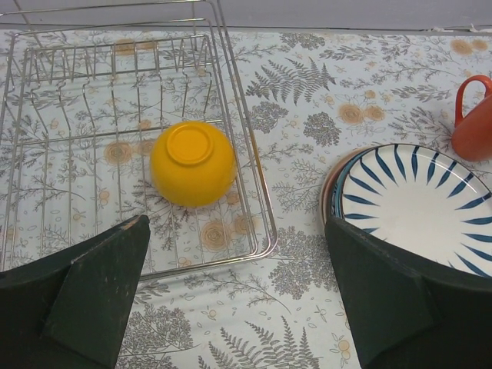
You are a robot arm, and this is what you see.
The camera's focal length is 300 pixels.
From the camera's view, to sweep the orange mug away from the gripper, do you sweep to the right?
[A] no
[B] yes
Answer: B
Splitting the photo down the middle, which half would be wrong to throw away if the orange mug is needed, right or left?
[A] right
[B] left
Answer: A
